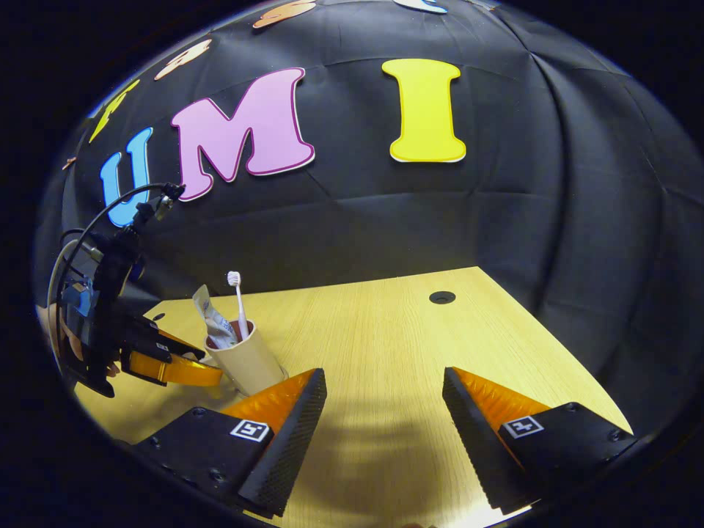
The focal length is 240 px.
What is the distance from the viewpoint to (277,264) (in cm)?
56.2

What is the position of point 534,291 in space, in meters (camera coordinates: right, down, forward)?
(0.482, 0.080, 0.484)

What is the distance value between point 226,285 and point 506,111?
2.876 feet

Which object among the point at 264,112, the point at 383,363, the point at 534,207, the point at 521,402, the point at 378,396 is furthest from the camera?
the point at 534,207

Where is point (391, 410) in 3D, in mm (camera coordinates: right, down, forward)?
(38, 176, 203)

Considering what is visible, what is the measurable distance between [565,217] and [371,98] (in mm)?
530

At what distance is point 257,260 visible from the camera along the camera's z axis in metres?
0.559

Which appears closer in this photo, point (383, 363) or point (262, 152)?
point (383, 363)

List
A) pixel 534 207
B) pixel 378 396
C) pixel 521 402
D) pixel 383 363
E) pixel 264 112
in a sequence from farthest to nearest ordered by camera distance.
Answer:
pixel 534 207, pixel 264 112, pixel 383 363, pixel 378 396, pixel 521 402

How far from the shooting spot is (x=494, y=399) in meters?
0.082

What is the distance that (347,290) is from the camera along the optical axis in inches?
21.26

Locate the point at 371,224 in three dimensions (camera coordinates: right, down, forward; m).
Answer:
(0.041, -0.096, 0.501)

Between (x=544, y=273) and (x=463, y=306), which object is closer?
(x=463, y=306)

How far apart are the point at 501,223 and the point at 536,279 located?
209 mm

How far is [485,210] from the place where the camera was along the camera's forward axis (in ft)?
1.503

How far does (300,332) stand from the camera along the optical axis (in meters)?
0.391

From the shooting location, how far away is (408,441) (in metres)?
0.158

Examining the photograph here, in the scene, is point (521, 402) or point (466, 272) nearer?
point (521, 402)

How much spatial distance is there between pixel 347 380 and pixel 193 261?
1.857ft

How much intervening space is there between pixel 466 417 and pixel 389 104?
52.7cm

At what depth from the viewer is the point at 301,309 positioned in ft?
1.571

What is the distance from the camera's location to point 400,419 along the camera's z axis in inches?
7.37

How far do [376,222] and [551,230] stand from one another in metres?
0.438
